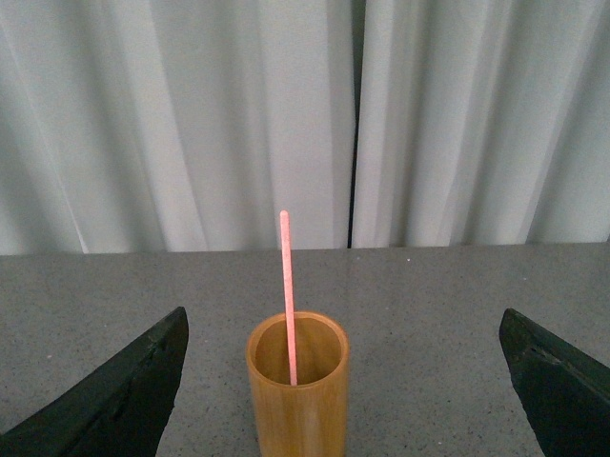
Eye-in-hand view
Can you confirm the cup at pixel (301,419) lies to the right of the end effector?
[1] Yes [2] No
[2]
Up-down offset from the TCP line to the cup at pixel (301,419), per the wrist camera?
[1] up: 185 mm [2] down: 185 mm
[2]
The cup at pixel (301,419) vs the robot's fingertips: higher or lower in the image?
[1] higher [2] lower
[2]
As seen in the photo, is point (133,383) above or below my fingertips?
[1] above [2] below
[2]
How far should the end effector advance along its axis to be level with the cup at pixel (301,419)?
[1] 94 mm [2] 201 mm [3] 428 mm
[1]
